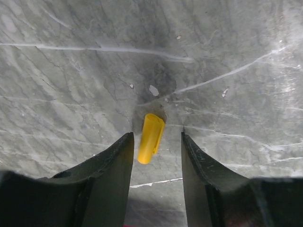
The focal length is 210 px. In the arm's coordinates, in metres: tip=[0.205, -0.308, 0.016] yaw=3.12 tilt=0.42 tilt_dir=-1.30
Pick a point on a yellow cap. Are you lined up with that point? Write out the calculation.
Yellow cap: at (150, 138)
Where the gripper would land: (157, 138)
Offset right in the picture ≈ -0.005 m
Offset up in the picture ≈ 0.000 m
Picture right, in the arm's axes = (cos(yaw), sin(yaw)) = (cos(3.12), sin(3.12)) = (-1.000, 0.022)
Picture up, in the arm's axes = (-sin(yaw), cos(yaw)) = (-0.022, -1.000)
Move = offset right * picture right + offset up * picture up = -0.005 * (-1.000, 0.022) + 0.000 * (-0.022, -1.000) = (0.005, 0.000) m
Target = tip + move = (0.205, -0.308) + (0.005, 0.000) = (0.210, -0.308) m
Length of the move = sqrt(0.005^2 + 0.000^2) = 0.005 m
Lined up (within 0.02 m)? 0.005 < 0.02, so yes
